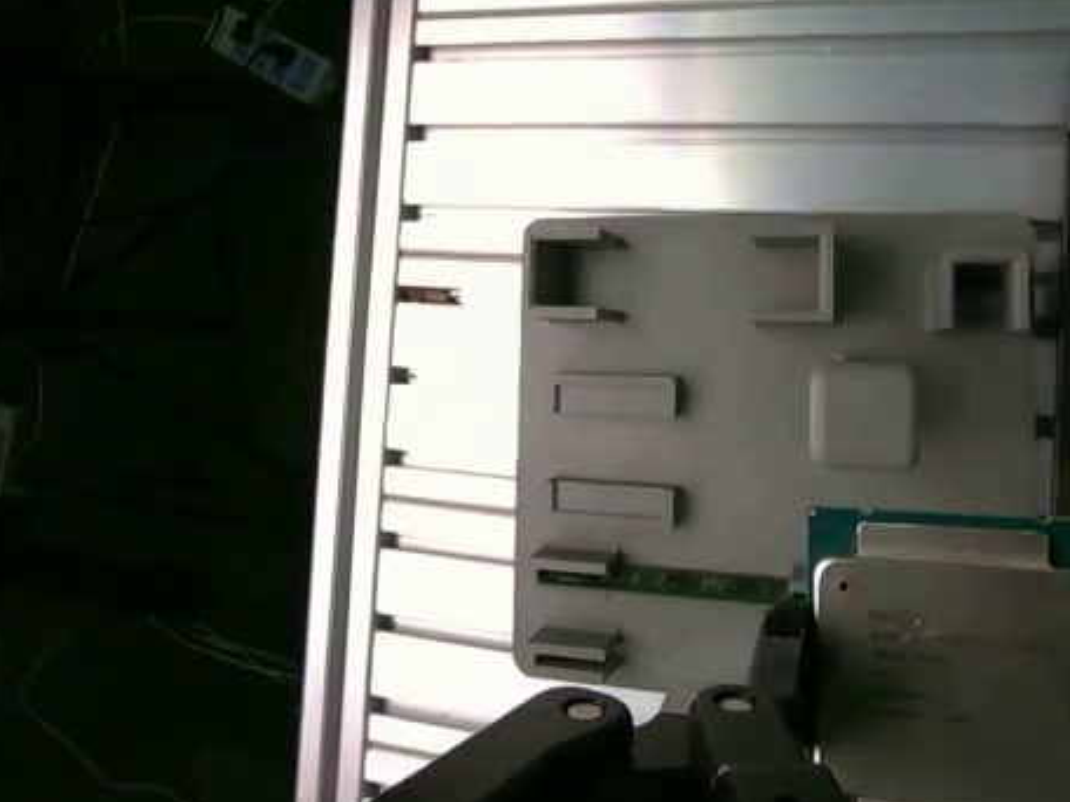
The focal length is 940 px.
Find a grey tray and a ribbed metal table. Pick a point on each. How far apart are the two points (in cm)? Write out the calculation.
Grey tray: at (705, 331), depth ≈ 34.5 cm
Ribbed metal table: at (775, 15), depth ≈ 35.0 cm
Offset in the image plane ≈ 12.2 cm
Depth offset = 35.0 - 34.5 = 0.5 cm
Straight-line distance = sqrt(offset in the image plane^2 + depth offset^2) = sqrt(12.2^2 + 0.5^2) = 12.2 cm
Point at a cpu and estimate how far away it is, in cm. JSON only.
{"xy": [942, 648], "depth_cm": 15.8}
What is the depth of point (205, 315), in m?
1.47
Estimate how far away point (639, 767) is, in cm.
12.6
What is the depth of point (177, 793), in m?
1.42
